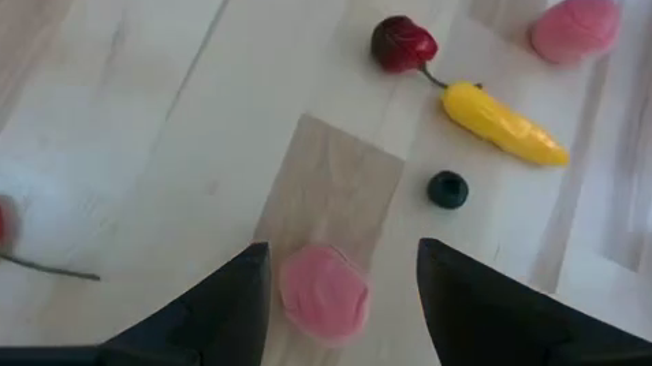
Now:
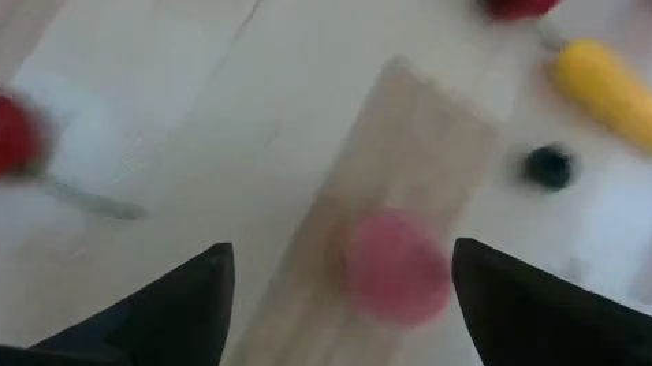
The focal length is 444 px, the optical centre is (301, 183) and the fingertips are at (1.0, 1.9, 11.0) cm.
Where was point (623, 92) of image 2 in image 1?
[500, 120]
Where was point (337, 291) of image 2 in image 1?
[279, 316]
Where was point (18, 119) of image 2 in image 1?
out of view
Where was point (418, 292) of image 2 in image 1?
[347, 309]
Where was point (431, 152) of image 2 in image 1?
[346, 188]
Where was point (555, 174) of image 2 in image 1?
[453, 194]
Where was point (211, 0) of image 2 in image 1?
[145, 84]
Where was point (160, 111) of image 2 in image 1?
[110, 182]
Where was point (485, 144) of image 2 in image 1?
[393, 175]
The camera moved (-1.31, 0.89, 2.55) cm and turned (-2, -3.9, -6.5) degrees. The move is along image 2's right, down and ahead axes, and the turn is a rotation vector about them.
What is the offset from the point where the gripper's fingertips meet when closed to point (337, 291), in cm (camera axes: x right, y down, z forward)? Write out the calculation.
Same point in image 1: (279, 316)
Lens distortion: small
Corrected for the turn = (279, 316) rotated by (2, 3.9, 6.5) degrees = (295, 297)
Parallax in x = 295 - 337 = -42 px
Pixels from centre = 295 - 301 = -6 px
Depth = (focal length * move right - pixels from centre * move ahead) / parallax = (444 * (-1.31) - (-6) * 2.55) / (-42) = (-581.64 - (-15.3)) / (-42) = -566.34 / (-42) = 13.5 cm
Right of the camera = (x - centre x) * depth / focal length = (337 - 301) * 13.5 / 444 = 1.1 cm
Down from the camera = (y - centre y) * depth / focal length = (291 - 183) * 13.5 / 444 = 3.3 cm
From the fingertips = (right, down, depth) - fingertips = (1.1, 3.3, 13.5) - (1.0, 1.9, 11.0) = (0.1, 1.4, 2.5) cm
Between the fingers? no
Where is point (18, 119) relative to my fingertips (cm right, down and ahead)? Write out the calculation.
Same point in image 1: out of view, so can't triangulate
Depth by eye ≈ 10.5 cm
Right of the camera = (x - centre x) * depth / focal length = (18 - 301) * 10.5 / 444 = -6.7 cm
Down from the camera = (y - centre y) * depth / focal length = (119 - 183) * 10.5 / 444 = -1.5 cm
From the fingertips = (right, down, depth) - fingertips = (-6.7, -1.5, 10.5) - (1.0, 1.9, 11.0) = (-7.7, -3.4, -0.5) cm
Between the fingers? no
